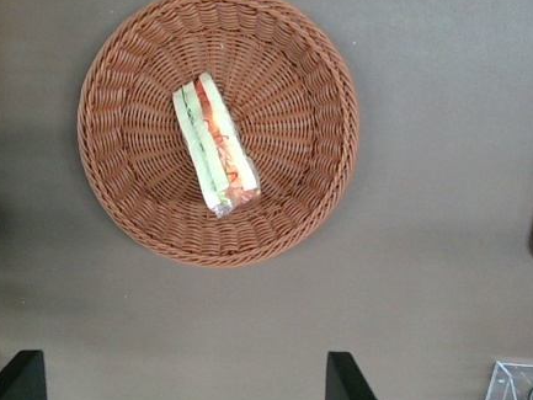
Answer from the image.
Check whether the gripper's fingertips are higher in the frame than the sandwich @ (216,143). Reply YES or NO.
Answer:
NO
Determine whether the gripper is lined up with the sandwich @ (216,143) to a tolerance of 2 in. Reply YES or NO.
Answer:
NO
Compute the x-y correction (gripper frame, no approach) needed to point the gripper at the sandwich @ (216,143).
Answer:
right: 0.5 cm, up: 6.2 cm
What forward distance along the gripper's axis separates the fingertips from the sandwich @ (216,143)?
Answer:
31.0 cm
